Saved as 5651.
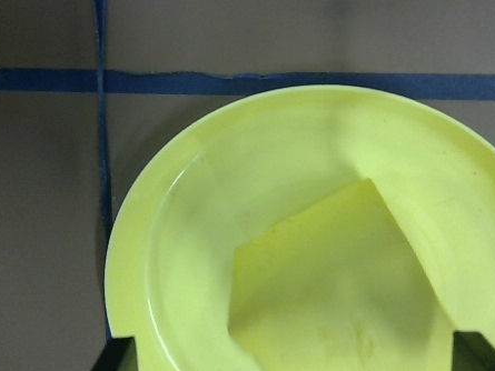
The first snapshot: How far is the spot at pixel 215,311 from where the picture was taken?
Approximately 23.9 centimetres.
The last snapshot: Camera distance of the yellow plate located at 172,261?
Approximately 23.3 centimetres.
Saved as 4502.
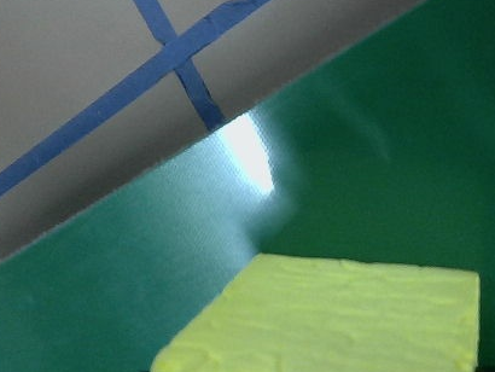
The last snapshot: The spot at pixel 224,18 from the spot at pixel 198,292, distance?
Approximately 11.1 centimetres.
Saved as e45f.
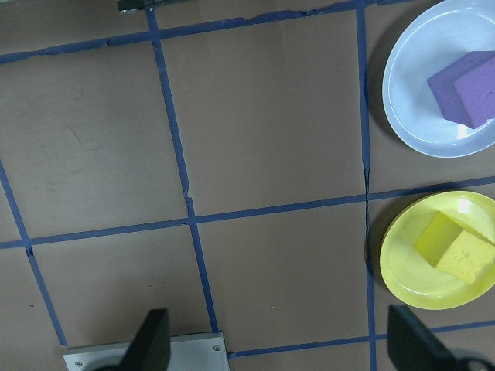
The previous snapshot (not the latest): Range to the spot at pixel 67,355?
Approximately 21.1 centimetres.
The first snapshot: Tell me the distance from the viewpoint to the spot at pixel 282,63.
Approximately 20.9 centimetres.
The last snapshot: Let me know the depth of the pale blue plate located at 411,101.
Approximately 44.0 centimetres.
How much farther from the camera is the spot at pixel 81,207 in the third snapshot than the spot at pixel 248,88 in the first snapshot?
28.2 centimetres.
